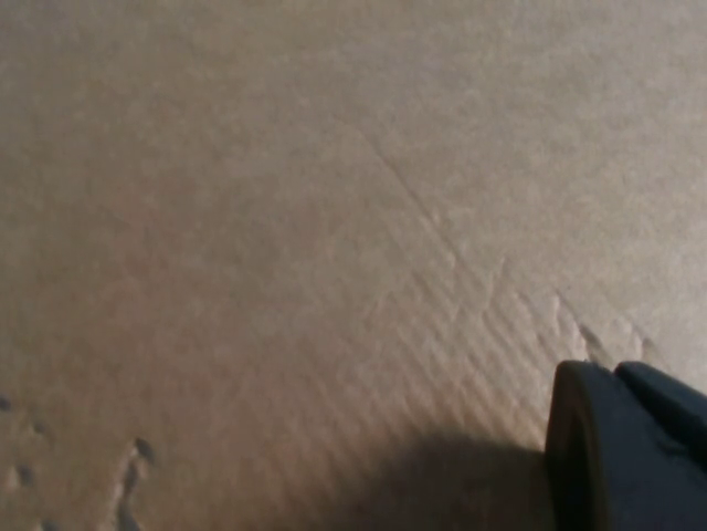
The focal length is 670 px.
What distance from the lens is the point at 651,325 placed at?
146 millimetres

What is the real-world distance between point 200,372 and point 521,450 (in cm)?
6.2

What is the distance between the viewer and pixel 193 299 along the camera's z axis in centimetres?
12.9

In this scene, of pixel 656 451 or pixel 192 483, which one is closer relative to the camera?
pixel 656 451

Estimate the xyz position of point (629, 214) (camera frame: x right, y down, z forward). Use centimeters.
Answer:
(6.8, -1.5, 16.2)

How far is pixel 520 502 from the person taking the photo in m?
0.121

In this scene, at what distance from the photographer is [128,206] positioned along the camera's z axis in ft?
0.446

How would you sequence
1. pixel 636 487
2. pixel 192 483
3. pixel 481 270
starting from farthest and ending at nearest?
pixel 481 270, pixel 192 483, pixel 636 487

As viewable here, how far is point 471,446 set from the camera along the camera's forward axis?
0.125m

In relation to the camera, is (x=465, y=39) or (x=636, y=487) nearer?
(x=636, y=487)

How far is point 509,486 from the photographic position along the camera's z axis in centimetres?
12.2

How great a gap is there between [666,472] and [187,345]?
0.265ft

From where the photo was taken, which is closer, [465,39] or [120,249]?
[120,249]

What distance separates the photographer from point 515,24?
19.4 cm

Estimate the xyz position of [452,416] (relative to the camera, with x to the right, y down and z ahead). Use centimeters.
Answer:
(2.0, 2.7, 12.7)

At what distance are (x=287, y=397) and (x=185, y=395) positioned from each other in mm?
18

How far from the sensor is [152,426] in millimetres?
116

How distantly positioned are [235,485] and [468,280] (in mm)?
63

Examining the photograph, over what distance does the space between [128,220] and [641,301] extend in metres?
0.111

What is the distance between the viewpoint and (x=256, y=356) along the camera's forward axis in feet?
0.411

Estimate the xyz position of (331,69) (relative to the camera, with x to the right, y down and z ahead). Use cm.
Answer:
(-0.4, -5.1, 16.7)

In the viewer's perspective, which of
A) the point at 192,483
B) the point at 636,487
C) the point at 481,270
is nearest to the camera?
the point at 636,487
